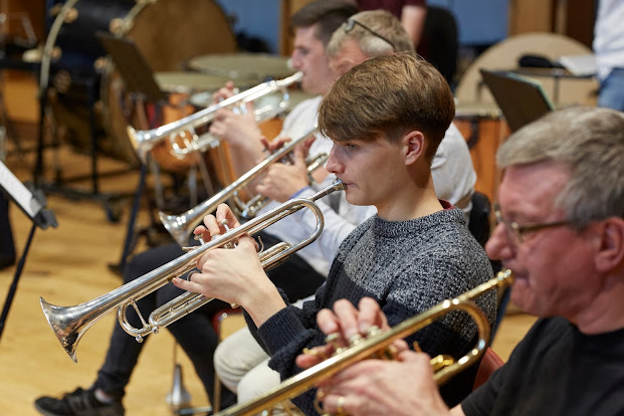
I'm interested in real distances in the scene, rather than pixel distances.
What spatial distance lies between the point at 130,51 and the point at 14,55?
3326 mm

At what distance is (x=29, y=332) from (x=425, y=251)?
13.0 ft

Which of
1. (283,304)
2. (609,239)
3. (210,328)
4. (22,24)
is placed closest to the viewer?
(609,239)

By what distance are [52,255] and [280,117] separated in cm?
182

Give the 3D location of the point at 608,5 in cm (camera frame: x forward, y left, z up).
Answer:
(710, -123, 84)

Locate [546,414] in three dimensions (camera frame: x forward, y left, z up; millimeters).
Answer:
(2255, -308, -272)

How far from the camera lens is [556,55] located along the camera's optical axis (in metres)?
9.90

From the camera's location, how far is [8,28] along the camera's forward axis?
44.7 ft

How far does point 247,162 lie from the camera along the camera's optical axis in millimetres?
5391

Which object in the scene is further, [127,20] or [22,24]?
[22,24]

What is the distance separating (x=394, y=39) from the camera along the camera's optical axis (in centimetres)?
471

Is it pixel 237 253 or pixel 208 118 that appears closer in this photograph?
pixel 237 253

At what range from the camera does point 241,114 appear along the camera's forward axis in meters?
5.52

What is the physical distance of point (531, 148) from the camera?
2.19 metres

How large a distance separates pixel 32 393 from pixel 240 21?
8.16 metres

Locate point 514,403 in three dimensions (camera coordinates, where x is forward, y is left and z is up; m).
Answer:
(2.38, -0.28, -0.27)

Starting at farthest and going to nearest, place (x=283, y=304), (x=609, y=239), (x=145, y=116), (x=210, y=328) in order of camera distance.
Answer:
(x=145, y=116), (x=210, y=328), (x=283, y=304), (x=609, y=239)

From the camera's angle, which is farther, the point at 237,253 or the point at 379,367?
the point at 237,253

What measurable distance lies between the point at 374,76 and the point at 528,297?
94 cm

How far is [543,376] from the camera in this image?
2322mm

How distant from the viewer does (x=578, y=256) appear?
83.9 inches

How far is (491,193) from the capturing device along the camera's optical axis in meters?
7.60

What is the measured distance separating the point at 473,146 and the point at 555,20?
395cm
